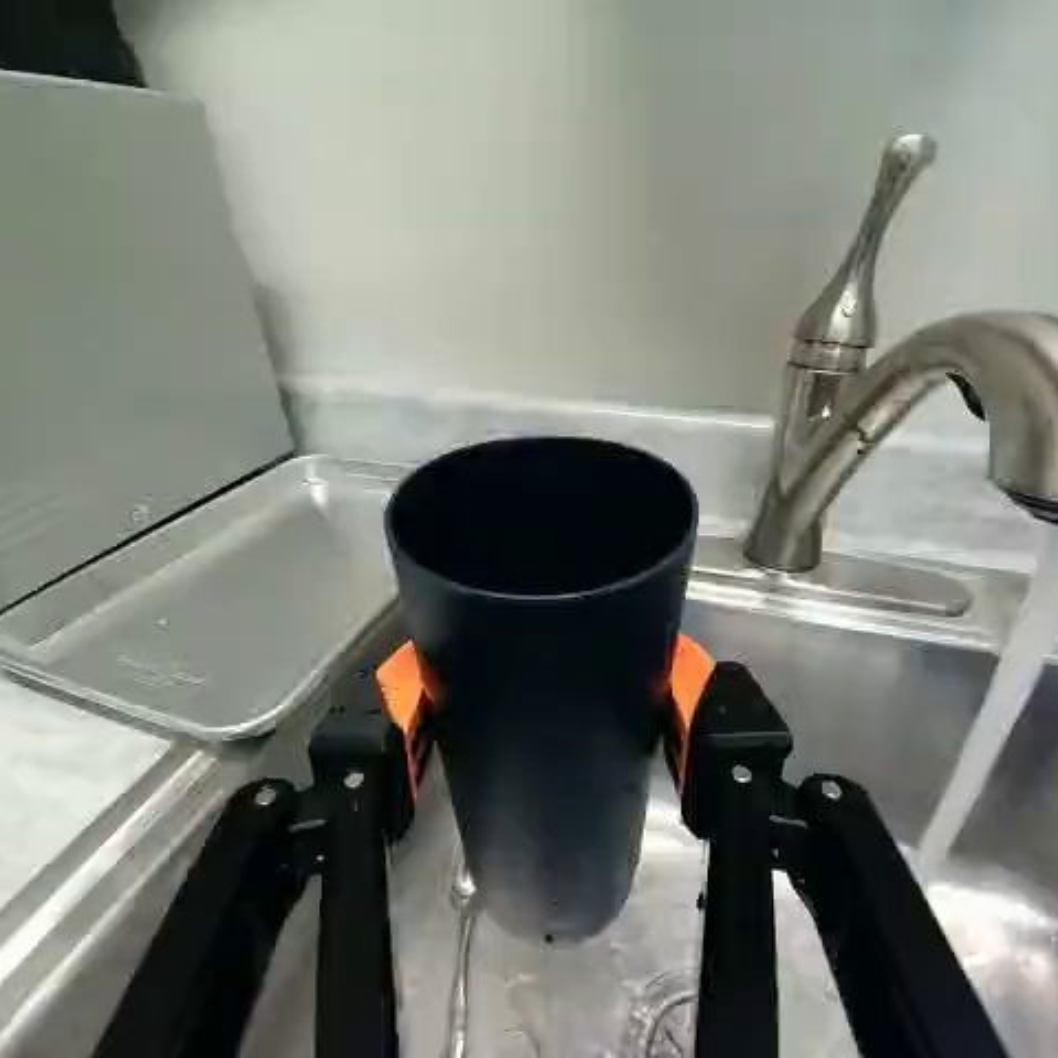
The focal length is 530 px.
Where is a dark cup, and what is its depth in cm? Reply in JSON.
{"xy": [538, 549], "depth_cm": 17.6}
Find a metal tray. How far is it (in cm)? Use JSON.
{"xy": [206, 627], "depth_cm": 36.5}
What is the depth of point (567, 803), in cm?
13.5
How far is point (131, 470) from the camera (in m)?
0.399
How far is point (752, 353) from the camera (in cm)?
43.7
